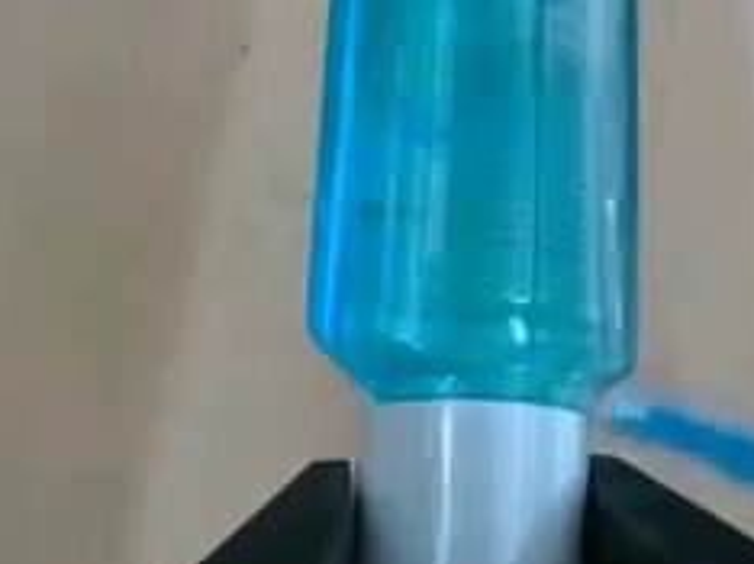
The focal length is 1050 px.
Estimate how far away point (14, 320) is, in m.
0.253
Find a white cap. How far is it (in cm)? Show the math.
Pixel: (478, 462)
Opposite edges: (363, 503), (582, 516)
Size in pixels = sqrt((582 - 363)^2 + (516 - 503)^2) = 219 px
Actual size ≈ 2.0 cm
Depth = focal length * actual size / size in pixels = 1050 * 2.0 / 219 = 9.6 cm
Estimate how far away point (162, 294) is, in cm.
27.7
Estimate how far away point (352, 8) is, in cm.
10.6
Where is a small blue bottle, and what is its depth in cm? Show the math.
Pixel: (472, 220)
Opposite edges: (317, 190), (636, 190)
Size in pixels = 636 - 317 = 319 px
Actual size ≈ 3.1 cm
Depth = focal length * actual size / size in pixels = 1050 * 3.1 / 319 = 10.2 cm
